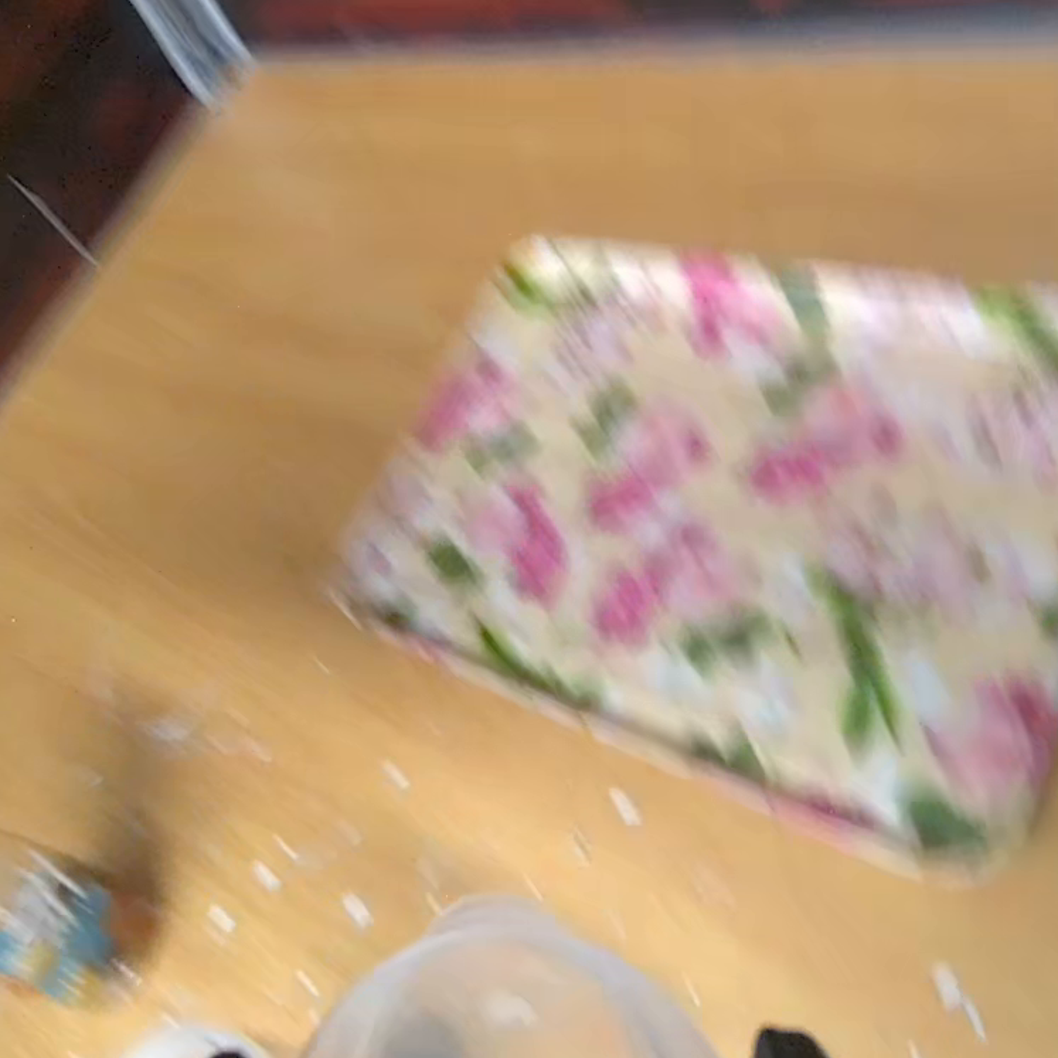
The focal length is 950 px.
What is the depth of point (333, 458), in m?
0.512
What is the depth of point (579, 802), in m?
0.368
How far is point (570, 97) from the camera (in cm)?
57.3
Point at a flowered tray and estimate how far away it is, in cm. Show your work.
Pixel: (752, 496)
Endpoints: (664, 752), (834, 265)
Apparent span = √((834 − 664)² + (752 − 265)²) = 516 px
True span ≈ 21.8 cm
Depth = focal length × true span ÷ apparent span = 950 × 21.8 ÷ 516 = 40.1 cm
